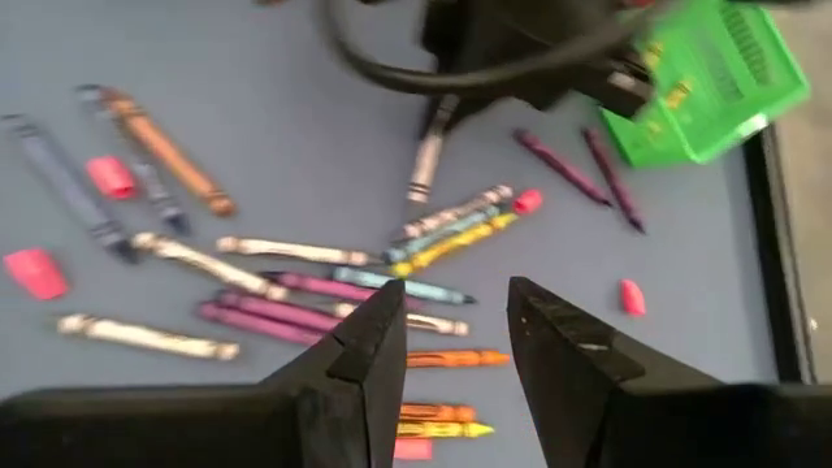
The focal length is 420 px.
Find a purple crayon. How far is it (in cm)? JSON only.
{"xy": [529, 142], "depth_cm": 29.7}
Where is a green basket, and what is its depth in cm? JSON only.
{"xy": [718, 56], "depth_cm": 35.6}
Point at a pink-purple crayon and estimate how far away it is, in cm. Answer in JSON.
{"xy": [590, 135], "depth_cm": 31.6}
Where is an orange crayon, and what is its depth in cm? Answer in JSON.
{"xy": [455, 358], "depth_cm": 25.3}
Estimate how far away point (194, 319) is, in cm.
21.9
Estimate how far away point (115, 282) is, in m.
0.21
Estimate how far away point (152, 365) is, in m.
0.21
